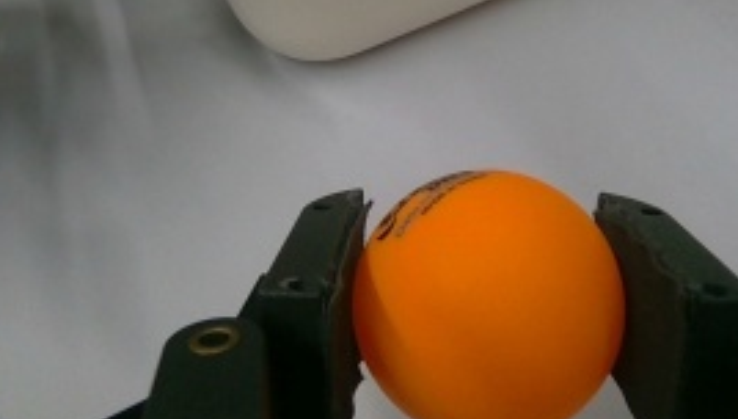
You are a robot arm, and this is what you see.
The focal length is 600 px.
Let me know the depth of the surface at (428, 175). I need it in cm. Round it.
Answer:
Maybe 18 centimetres.
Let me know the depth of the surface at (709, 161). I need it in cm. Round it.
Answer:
Maybe 16 centimetres.
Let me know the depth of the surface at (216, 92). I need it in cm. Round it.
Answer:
Maybe 22 centimetres.
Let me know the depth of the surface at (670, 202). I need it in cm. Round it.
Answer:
Maybe 16 centimetres.
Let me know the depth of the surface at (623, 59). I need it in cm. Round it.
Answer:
Maybe 19 centimetres.
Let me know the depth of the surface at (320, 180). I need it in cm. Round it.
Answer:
Maybe 19 centimetres.
